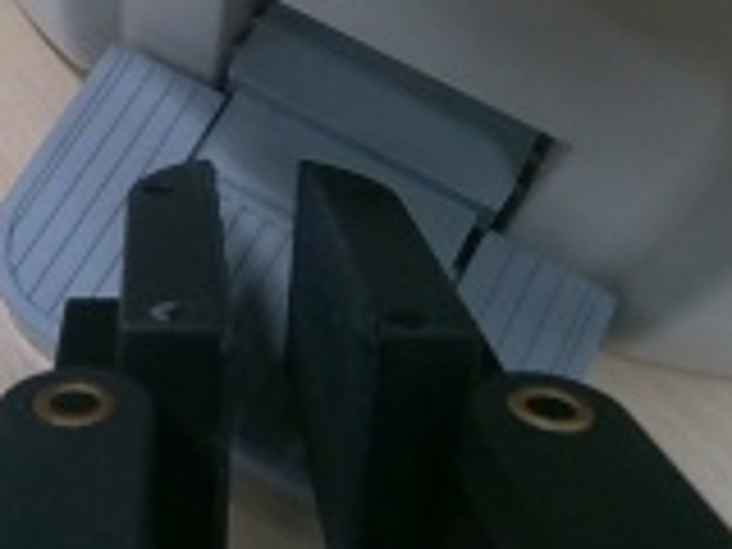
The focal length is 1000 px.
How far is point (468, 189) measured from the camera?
0.323 ft

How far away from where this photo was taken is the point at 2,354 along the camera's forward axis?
4.59 inches

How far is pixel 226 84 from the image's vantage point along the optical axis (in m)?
0.11

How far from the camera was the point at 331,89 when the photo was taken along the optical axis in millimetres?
99

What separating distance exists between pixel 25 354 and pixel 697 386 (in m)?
0.08

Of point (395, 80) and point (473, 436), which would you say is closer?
point (473, 436)

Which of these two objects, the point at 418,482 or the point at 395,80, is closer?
the point at 418,482

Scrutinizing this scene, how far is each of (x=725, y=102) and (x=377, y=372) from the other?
0.04 m

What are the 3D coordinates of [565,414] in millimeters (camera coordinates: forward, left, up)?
(74, -13, -9)

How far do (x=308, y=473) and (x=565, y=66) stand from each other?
0.04 metres

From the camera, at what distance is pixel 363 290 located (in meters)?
0.08

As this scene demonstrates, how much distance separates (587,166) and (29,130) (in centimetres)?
7.1

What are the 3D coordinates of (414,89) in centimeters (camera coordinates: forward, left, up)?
(9.8, -0.4, 1.8)

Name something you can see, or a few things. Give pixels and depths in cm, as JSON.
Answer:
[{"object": "pedal", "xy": [102, 185], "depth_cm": 9.7}]

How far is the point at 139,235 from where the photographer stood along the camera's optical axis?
83mm

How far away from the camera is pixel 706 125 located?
3.67 inches

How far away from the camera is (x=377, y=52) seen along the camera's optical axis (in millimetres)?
98
